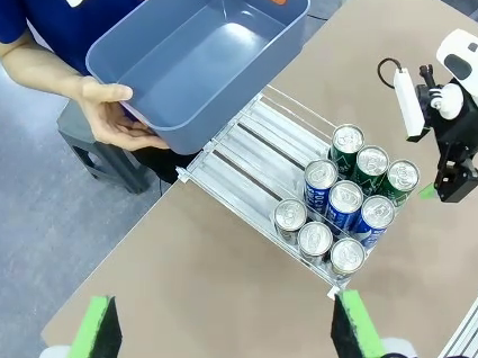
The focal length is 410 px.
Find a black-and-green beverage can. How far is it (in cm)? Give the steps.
Location: (373, 161)
Edge pixels: (355, 163), (383, 177)
Size in pixels = sqrt((383 - 355)**2 + (177 - 163)**2) = 31 px
Physical size ~ 4.8 cm
Depth = focal length * physical size / size in pixels = 410 * 4.8 / 31 = 63.5 cm
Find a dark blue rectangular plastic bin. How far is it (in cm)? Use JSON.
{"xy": [206, 43], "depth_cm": 60.3}
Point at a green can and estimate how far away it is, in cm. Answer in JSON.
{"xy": [400, 178], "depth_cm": 58.1}
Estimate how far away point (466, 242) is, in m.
0.655
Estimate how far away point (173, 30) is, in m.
0.599
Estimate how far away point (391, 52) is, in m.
0.827
